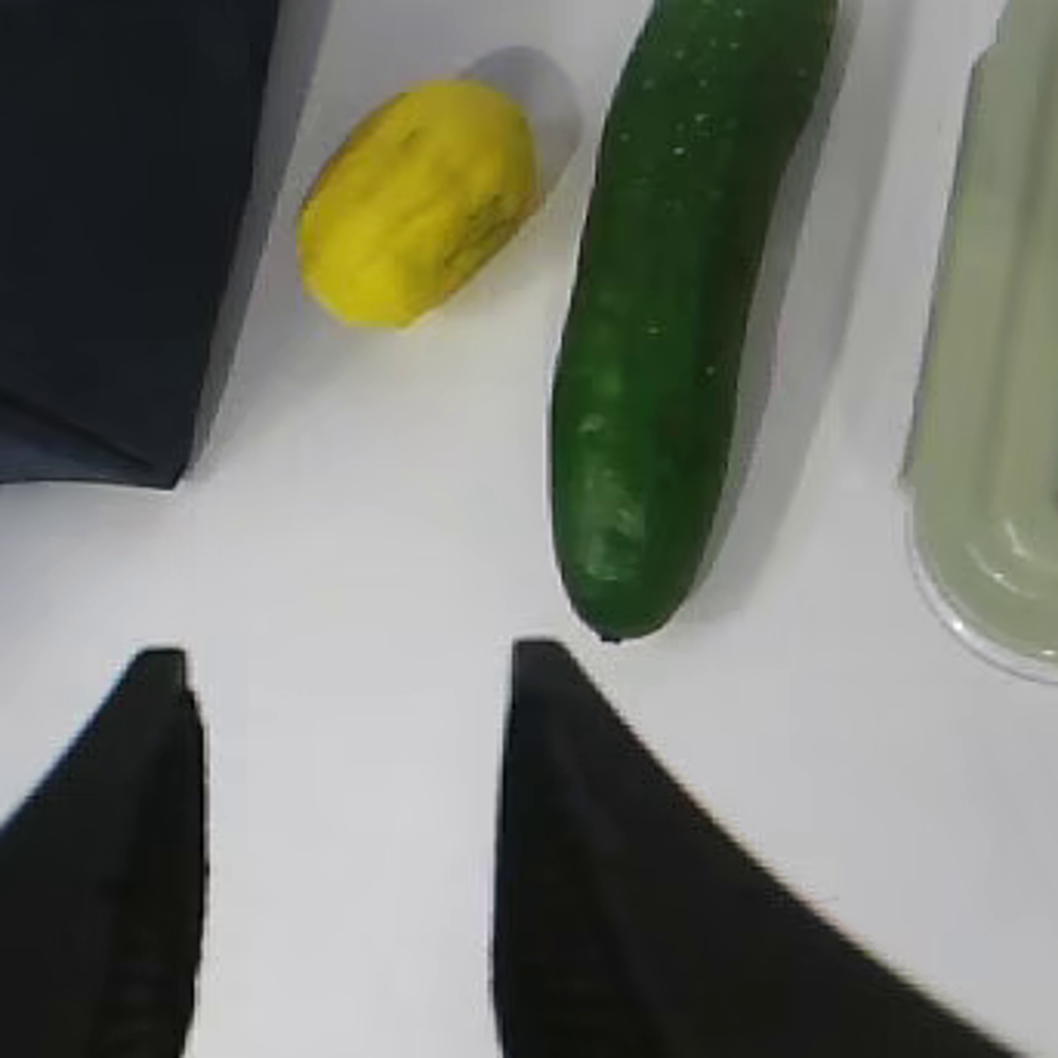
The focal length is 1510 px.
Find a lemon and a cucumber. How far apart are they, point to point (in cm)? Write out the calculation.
Lemon: at (430, 186), depth ≈ 36.5 cm
Cucumber: at (726, 69), depth ≈ 33.1 cm
Difference in the image plane ≈ 6.6 cm
Depth difference = 36.5 - 33.1 = 3.4 cm
Distance = sqrt(difference in the image plane^2 + depth difference^2) = sqrt(6.6^2 + 3.4^2) = 7.4 cm
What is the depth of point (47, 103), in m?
0.367
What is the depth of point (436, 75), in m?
0.414
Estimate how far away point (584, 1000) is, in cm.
8.7
